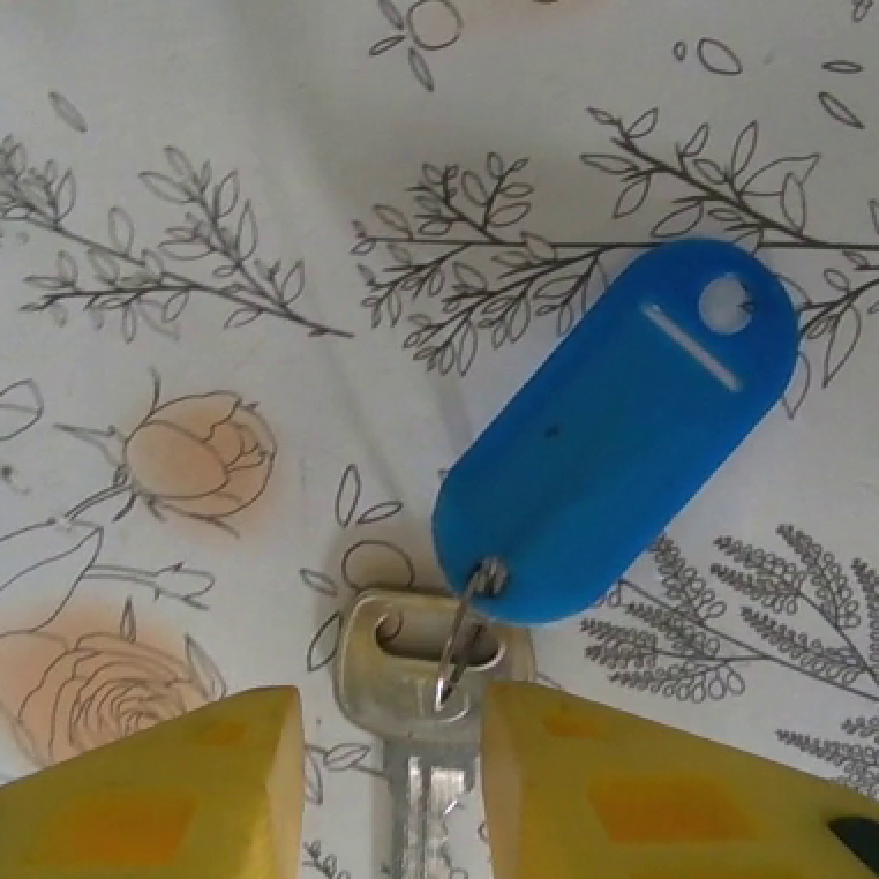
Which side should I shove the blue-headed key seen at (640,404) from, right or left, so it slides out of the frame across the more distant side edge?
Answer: Right.
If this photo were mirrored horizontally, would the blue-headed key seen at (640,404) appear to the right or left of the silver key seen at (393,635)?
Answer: Left.
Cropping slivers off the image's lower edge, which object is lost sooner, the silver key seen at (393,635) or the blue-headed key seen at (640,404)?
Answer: The silver key.
